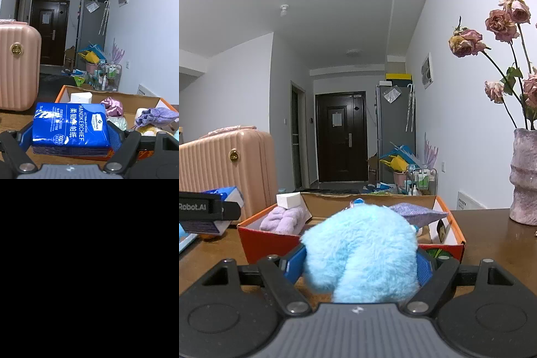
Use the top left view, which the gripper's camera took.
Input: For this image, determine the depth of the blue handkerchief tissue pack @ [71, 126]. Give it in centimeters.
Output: 12.9
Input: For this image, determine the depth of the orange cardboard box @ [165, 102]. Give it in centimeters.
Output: 42.4
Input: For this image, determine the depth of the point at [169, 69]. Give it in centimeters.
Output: 105.0
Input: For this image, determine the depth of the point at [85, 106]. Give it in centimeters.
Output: 14.8
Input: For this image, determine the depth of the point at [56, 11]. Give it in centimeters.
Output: 396.5
